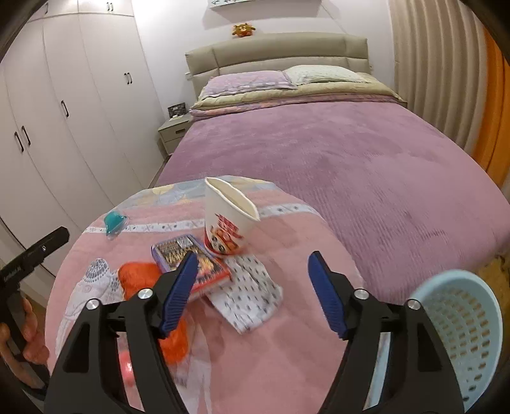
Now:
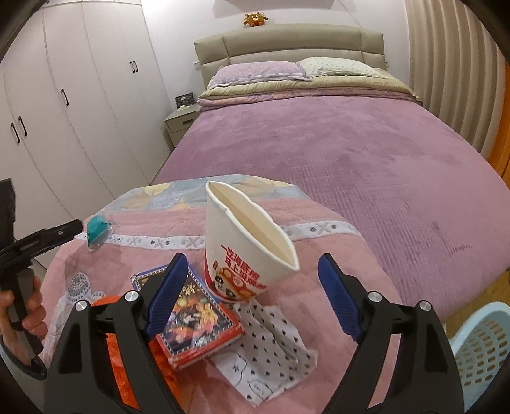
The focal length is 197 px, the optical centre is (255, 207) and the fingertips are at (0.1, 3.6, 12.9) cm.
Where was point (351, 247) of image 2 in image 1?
[308, 222]
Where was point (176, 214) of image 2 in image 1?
[180, 206]
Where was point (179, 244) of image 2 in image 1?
[185, 226]
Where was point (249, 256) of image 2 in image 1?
[232, 217]
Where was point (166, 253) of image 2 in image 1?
[174, 234]
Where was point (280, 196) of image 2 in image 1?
[258, 190]
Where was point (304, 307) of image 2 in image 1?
[273, 260]
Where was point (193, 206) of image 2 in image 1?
[193, 200]
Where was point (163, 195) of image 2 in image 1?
[168, 193]
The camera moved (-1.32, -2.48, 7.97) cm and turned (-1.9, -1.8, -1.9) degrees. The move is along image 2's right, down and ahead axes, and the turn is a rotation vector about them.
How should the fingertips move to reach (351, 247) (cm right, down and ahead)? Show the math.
Same point in image 1: (308, 222)
Lens distortion: too large to triangulate
Depth by eye ≈ 16.6 cm
Right of the camera ≈ 9.1 cm
Down from the camera ≈ 3.8 cm
Offset = (right, down, depth) - fingertips = (9.1, 3.8, 16.6) - (0.1, 3.6, 12.9) = (9.0, 0.2, 3.7) cm
Between the fingers? no
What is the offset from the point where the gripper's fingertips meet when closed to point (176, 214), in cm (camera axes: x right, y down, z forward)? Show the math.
Same point in image 1: (180, 206)
Lens distortion: small
With the camera's turn undone = (180, 206) rotated by (1.9, 1.8, 1.9) degrees = (187, 197)
Shift in y = 197 - 214 = -17 px
Pixels from centre = 197 - 207 = -10 px
Depth = (focal length × move down - pixels from centre × move ahead) / shift = (197 × (-2.48) - (-10) × 7.97) / (-17) = (-488.56 - (-79.7)) / (-17) = -408.86 / (-17) = 24.1 cm
Right of the camera ≈ -10.2 cm
Down from the camera ≈ 0.9 cm
Offset = (right, down, depth) - fingertips = (-10.2, 0.9, 24.1) - (0.1, 3.6, 12.9) = (-10.3, -2.7, 11.2) cm
Between the fingers? no
